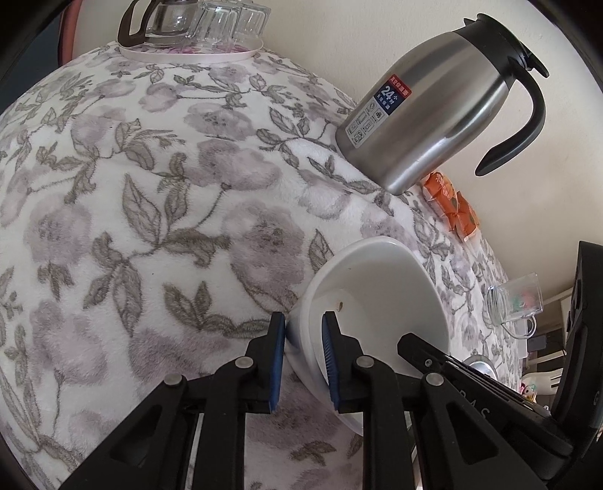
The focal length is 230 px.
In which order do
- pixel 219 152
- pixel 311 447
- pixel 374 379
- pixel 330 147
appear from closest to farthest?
pixel 374 379 → pixel 311 447 → pixel 219 152 → pixel 330 147

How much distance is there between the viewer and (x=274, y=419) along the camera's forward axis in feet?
0.410

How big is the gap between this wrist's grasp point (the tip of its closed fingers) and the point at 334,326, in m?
0.032

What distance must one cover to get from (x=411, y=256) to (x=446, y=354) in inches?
2.83

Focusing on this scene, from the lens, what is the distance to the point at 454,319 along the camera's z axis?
0.251 metres

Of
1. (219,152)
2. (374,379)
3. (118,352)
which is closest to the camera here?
(374,379)

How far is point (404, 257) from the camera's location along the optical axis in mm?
147

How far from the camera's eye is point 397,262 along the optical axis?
0.494 ft

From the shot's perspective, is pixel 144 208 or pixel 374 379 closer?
pixel 374 379

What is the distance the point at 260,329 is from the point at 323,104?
320 millimetres

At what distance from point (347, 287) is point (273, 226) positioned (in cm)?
7.3

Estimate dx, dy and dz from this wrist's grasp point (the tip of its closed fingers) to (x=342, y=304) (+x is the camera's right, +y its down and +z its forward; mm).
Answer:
(33, 0, 45)

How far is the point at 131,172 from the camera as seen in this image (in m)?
0.132

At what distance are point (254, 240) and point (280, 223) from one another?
27 millimetres

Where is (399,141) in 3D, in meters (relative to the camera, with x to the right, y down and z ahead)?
(0.105, -0.125, 0.207)

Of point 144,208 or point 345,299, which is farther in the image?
point 345,299

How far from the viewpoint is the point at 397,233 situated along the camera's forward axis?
0.773 ft

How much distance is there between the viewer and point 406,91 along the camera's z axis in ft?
0.542

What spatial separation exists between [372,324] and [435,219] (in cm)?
23.1

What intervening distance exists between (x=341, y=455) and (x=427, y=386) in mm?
129

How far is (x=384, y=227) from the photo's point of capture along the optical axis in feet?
0.752

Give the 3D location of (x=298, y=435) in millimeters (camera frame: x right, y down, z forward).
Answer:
(-2, 122, 126)

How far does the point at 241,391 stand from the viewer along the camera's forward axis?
0.066 m

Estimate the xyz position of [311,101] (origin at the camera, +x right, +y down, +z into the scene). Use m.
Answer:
(0.015, -0.230, 0.279)

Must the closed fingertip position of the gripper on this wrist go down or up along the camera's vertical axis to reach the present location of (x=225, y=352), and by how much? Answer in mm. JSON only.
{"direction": "down", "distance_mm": 22}

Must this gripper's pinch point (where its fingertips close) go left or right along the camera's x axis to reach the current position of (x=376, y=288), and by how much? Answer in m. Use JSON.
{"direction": "right", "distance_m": 0.057}

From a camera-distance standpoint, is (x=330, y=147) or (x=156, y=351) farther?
(x=330, y=147)
